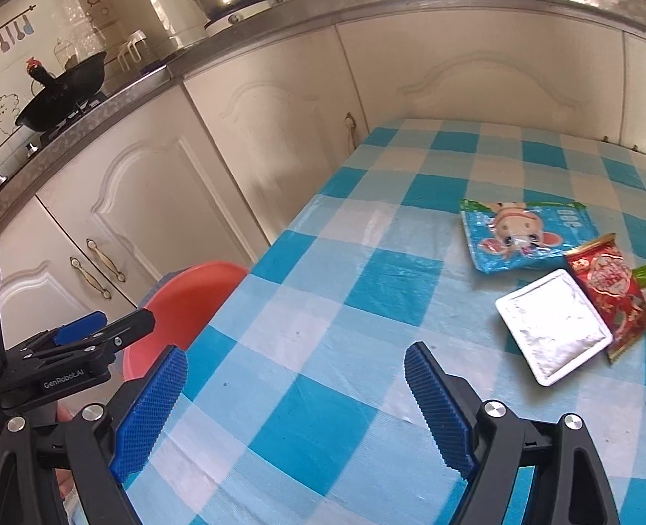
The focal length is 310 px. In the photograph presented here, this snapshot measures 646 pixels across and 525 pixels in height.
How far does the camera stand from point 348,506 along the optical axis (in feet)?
0.386

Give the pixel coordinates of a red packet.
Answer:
[611, 294]

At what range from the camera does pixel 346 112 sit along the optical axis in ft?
1.522

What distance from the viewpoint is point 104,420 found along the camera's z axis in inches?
2.30

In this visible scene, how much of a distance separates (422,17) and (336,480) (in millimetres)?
465

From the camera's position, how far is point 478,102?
0.337 m

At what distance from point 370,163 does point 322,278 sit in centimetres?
17.2

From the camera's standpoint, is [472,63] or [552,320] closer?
[552,320]

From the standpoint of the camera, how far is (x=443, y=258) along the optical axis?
0.215m

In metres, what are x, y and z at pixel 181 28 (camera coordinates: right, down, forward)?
(-0.454, -0.792, 0.726)

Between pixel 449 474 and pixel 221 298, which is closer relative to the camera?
pixel 449 474

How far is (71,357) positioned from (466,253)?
0.862 ft

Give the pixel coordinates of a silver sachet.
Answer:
[551, 327]

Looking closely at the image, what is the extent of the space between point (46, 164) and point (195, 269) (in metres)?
0.373

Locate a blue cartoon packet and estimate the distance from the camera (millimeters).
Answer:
(521, 235), 189 millimeters

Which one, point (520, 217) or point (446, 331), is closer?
point (446, 331)

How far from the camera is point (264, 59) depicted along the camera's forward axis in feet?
1.454

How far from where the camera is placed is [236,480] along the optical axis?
0.139m

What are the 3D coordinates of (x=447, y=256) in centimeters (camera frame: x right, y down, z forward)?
(9.2, -0.5, 21.4)

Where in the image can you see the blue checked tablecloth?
[312,409]

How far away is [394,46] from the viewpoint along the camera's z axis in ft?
1.099
